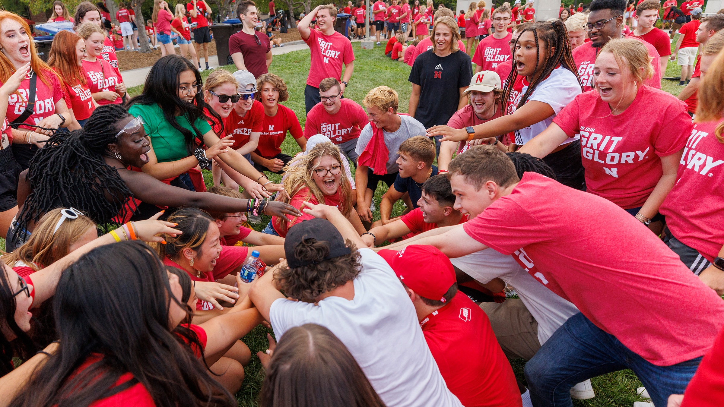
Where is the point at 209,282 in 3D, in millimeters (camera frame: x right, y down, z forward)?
(-998, 518, 2764)

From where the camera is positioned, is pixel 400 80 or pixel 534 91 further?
pixel 400 80

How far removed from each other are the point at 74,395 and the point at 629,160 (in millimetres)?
3503

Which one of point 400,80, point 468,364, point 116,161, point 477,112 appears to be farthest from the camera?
point 400,80

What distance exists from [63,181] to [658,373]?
12.6 feet

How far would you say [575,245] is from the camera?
7.04 ft

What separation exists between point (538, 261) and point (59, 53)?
225 inches

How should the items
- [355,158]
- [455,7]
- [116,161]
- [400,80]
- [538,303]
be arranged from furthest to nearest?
1. [455,7]
2. [400,80]
3. [355,158]
4. [116,161]
5. [538,303]

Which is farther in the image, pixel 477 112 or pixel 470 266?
pixel 477 112

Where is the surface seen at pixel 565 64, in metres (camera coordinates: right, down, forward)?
(1.79, -1.23, 3.72)

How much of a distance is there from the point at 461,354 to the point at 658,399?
984 millimetres

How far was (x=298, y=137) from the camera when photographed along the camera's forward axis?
5.94 m

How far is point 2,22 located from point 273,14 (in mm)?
28096

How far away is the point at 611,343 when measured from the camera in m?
2.31

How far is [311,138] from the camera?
16.8 ft

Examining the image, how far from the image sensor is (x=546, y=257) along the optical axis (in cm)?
228

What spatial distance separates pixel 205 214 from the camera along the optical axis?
3.15 m

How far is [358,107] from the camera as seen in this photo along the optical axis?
577cm

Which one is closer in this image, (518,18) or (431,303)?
(431,303)

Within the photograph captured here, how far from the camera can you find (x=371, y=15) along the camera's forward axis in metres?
24.4

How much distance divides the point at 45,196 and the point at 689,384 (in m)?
3.76

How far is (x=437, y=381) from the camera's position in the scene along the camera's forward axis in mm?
1958

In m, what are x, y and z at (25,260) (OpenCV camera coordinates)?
(-2.07, 0.35, 2.60)
